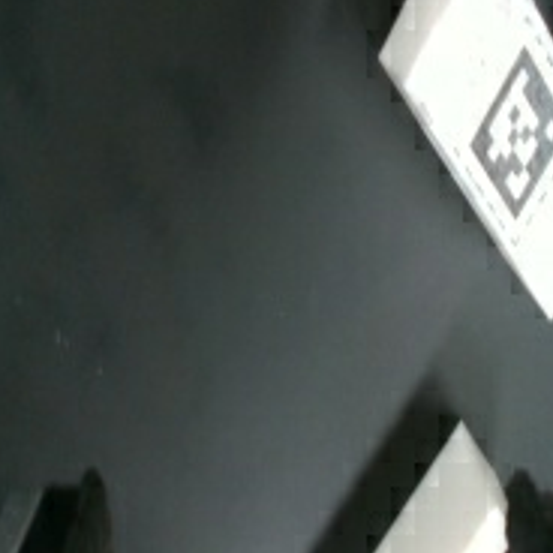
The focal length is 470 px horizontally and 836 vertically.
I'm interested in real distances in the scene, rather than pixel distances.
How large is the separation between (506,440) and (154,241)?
14.1cm

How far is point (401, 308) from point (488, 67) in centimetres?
6.1

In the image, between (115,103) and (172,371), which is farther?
(172,371)

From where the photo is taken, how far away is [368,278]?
0.561 feet

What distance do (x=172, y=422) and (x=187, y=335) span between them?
22mm

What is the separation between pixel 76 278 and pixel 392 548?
131 millimetres

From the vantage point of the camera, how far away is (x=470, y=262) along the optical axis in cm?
17.1

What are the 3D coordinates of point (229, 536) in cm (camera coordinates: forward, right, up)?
(19.2, -1.9, -5.9)

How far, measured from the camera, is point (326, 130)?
0.159 meters

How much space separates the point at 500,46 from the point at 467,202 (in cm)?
4.6

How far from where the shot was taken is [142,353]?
0.569 feet

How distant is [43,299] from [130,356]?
0.104 feet

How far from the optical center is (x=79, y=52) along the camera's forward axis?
5.92 inches

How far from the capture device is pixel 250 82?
155 mm

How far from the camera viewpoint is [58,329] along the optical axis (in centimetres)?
17.0

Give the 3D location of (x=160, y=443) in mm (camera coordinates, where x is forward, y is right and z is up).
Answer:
(182, -44, -36)

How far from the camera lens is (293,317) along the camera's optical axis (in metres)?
0.173

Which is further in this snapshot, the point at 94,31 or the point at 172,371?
the point at 172,371

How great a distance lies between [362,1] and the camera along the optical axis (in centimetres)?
15.1

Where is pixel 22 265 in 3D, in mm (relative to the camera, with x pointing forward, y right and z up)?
(164, -88, 2)

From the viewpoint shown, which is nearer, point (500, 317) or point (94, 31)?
point (94, 31)
